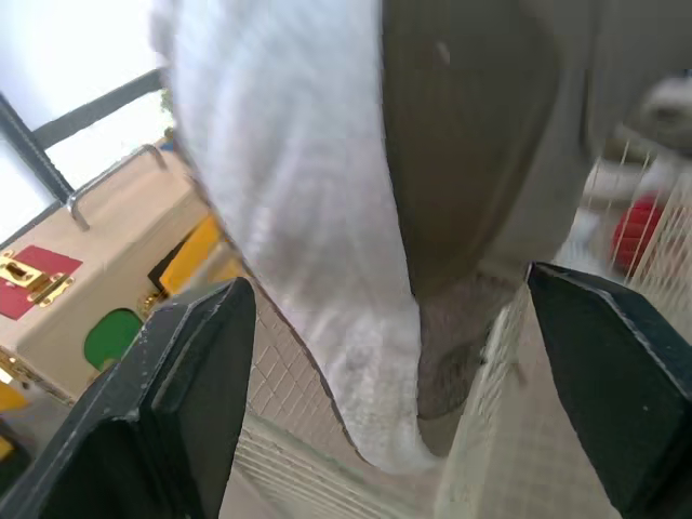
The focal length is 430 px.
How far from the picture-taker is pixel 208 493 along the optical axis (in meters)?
0.07

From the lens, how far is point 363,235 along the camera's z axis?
0.08 metres

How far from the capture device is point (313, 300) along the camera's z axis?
4.03 inches

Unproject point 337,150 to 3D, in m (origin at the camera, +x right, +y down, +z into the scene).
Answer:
(-0.002, -0.018, 0.071)

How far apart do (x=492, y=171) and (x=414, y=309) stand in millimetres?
38

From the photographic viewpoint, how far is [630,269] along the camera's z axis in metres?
0.39

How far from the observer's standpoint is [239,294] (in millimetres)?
86

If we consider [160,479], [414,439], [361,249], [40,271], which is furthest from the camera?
[40,271]

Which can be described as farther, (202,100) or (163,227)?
(163,227)

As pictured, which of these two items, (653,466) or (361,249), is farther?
(361,249)

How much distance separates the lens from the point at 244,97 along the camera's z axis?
72 millimetres

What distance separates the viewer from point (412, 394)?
0.11 m

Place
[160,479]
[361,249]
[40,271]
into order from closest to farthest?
[160,479] → [361,249] → [40,271]

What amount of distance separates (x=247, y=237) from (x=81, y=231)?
0.35 m

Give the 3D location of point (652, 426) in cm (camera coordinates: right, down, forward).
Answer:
(4.5, 2.5, 6.3)

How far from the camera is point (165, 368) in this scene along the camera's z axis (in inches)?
2.46

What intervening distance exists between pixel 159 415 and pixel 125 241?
1.085ft

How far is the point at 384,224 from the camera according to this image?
79 millimetres

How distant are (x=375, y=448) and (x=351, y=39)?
0.430 feet

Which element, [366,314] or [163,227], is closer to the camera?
[366,314]

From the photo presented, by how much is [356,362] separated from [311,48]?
7.2 centimetres

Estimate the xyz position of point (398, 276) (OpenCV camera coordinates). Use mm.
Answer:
(11, 4, 93)
